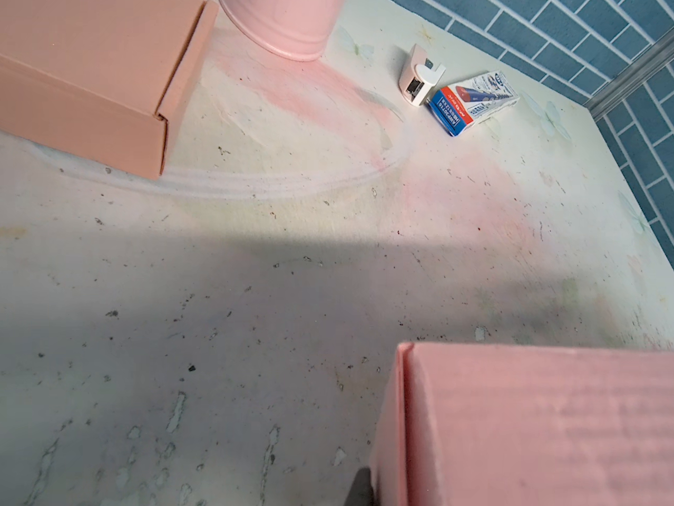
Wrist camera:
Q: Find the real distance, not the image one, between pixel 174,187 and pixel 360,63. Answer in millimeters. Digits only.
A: 233
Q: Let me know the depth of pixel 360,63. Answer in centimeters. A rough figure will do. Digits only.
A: 37
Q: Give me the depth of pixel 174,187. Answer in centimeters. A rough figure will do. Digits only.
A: 22
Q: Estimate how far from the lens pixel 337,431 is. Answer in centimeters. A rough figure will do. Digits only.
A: 19
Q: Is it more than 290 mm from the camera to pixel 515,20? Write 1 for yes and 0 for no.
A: 1
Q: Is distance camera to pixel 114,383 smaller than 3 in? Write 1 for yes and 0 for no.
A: 0
